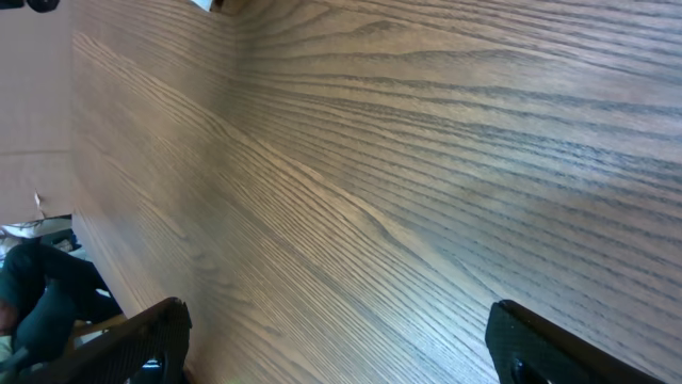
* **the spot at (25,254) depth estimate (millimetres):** 1388
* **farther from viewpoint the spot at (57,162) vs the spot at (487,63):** spot at (57,162)
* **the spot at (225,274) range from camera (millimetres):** 381
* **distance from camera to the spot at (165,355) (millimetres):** 82
